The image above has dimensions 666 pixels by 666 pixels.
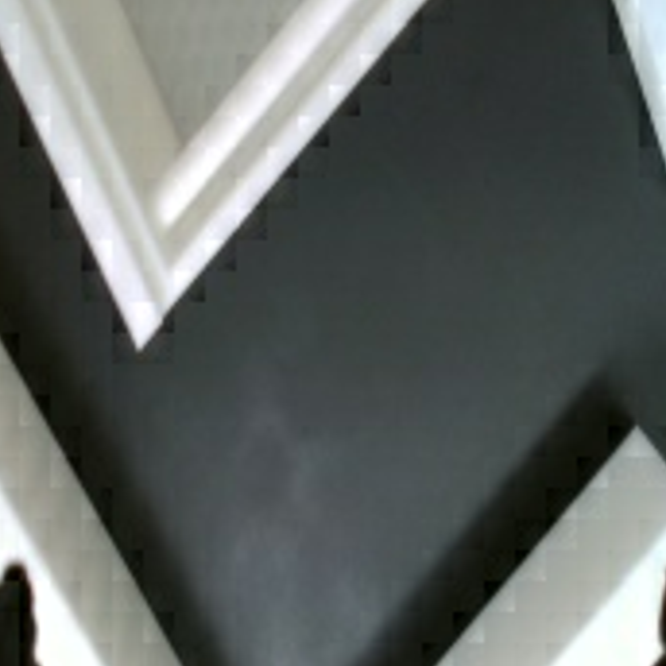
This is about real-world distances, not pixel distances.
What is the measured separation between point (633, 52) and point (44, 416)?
0.193 metres

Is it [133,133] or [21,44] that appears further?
[133,133]

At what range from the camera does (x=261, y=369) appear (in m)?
0.197

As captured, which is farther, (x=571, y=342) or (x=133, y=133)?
(x=571, y=342)

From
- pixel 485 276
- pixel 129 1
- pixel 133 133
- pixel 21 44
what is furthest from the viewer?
pixel 485 276

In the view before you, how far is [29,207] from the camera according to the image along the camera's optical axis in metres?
0.182

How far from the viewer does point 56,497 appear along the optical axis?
18.4 cm

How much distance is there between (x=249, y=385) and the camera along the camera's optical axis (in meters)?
0.197

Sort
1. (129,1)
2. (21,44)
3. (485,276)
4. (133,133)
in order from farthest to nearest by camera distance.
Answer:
(485,276), (129,1), (133,133), (21,44)

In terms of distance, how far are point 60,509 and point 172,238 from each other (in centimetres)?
8.2

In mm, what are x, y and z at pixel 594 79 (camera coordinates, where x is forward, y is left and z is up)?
(189, -79, 43)

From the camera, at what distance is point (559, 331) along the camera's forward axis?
0.663 ft

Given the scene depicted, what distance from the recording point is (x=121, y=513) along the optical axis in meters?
0.202

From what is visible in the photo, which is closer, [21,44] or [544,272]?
[21,44]

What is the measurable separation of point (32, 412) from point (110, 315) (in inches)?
1.13

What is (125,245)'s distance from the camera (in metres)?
0.126

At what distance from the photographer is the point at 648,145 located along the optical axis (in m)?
0.194

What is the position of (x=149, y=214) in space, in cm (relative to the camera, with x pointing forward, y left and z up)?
(13.1, 4.0, 1.4)

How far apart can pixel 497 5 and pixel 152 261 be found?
112mm

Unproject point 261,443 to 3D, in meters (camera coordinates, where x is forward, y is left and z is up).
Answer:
(0.201, 0.024, -0.020)

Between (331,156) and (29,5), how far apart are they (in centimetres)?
9.1

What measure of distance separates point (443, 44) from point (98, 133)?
4.08 inches

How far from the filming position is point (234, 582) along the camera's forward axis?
209 millimetres
